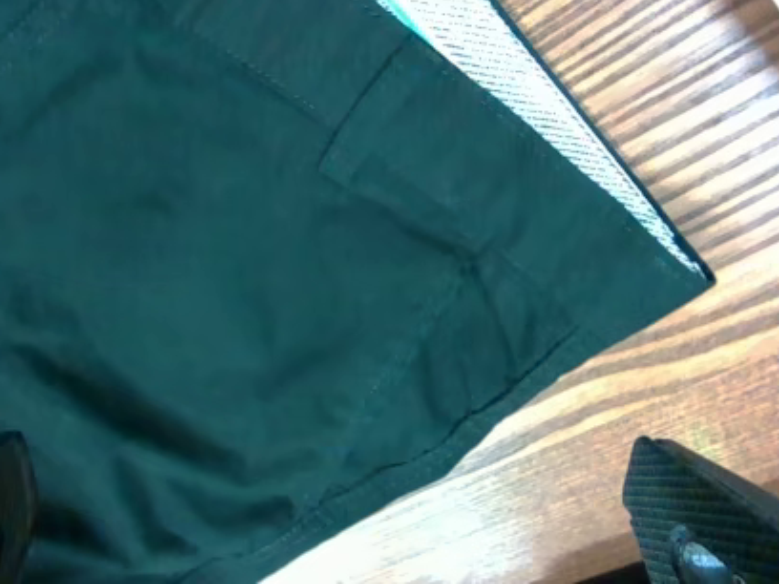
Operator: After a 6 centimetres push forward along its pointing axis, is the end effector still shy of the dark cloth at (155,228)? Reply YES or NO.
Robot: YES
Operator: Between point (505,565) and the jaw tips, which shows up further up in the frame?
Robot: the jaw tips
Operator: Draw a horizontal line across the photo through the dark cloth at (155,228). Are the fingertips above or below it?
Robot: below
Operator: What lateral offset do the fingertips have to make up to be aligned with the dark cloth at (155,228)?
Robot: left: 0.07 metres
